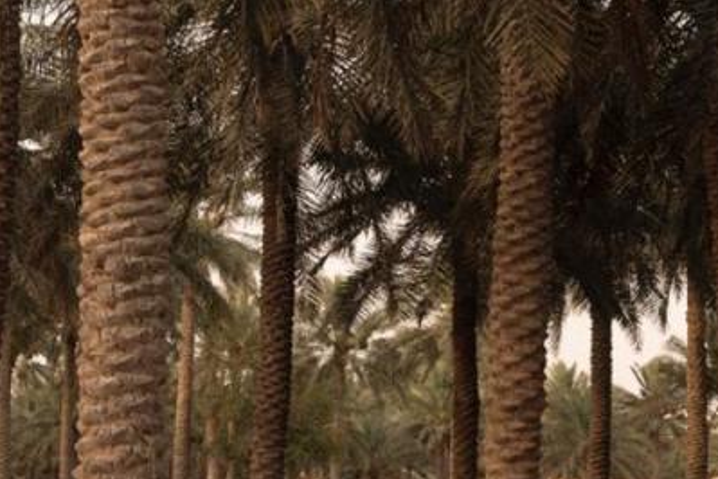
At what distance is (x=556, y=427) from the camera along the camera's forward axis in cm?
6339

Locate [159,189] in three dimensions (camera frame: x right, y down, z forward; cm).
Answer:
(-115, -29, 835)

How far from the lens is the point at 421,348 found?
4610cm

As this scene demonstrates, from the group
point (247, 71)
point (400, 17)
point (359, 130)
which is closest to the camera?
point (400, 17)

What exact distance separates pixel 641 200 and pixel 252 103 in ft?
26.6

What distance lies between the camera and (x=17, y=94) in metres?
13.9

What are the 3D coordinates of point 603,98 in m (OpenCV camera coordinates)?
(2.73, -1.57, 16.69)

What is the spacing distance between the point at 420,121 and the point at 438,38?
1.44 meters

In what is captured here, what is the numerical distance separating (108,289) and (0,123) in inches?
232

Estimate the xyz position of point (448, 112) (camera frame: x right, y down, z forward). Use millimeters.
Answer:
(1046, -1483, 17343)

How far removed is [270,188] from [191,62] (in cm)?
207

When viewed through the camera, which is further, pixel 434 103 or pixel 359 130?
pixel 359 130

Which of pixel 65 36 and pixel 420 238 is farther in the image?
pixel 420 238

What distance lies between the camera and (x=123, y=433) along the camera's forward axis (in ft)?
26.3

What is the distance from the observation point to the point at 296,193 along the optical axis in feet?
63.7

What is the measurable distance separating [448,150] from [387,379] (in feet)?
94.8

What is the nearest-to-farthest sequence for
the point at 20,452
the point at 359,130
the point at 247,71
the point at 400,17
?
1. the point at 400,17
2. the point at 247,71
3. the point at 359,130
4. the point at 20,452

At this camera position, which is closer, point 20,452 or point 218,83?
point 218,83

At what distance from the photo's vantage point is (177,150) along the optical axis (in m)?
20.4

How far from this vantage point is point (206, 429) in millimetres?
45401

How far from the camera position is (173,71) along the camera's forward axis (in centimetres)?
1893

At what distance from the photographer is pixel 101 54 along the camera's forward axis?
27.7ft

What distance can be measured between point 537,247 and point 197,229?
75.8 feet
